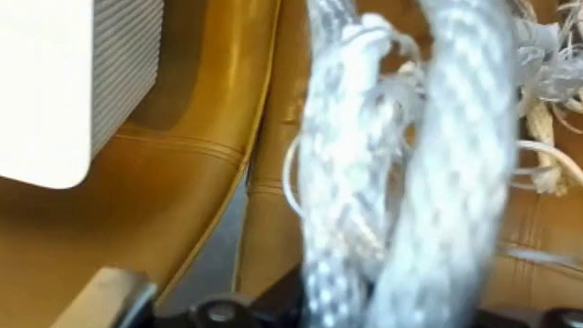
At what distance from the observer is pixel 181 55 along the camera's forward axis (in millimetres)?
518

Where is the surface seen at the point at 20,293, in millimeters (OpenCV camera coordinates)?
(-169, 81, 406)

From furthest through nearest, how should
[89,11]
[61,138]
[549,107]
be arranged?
[549,107] > [61,138] > [89,11]

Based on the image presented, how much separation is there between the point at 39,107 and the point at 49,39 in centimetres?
8.3

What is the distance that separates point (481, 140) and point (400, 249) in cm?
2.4

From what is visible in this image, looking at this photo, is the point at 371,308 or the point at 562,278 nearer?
the point at 371,308

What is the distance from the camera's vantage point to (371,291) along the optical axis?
136 millimetres

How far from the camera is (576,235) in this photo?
517mm

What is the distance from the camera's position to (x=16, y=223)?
47.1cm

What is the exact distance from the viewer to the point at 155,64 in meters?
0.517

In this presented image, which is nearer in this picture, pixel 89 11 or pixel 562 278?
pixel 89 11

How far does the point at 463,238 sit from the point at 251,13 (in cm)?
39.6

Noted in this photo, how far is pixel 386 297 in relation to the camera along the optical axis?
5.19 inches

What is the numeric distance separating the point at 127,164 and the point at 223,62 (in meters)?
0.107

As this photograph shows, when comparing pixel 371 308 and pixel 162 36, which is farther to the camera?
pixel 162 36

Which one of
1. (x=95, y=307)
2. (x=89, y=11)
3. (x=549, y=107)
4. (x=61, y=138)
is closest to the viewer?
(x=95, y=307)

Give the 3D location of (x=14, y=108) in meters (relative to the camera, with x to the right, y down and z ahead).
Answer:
(-0.197, -0.040, 0.470)

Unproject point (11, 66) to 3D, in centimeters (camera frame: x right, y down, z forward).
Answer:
(-22.4, -7.9, 53.2)

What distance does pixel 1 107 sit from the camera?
1.531 feet

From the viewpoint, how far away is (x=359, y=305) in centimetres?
13.5

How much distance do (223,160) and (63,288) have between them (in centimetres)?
16.2

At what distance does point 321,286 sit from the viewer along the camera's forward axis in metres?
0.136

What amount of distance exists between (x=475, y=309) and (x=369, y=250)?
23 millimetres
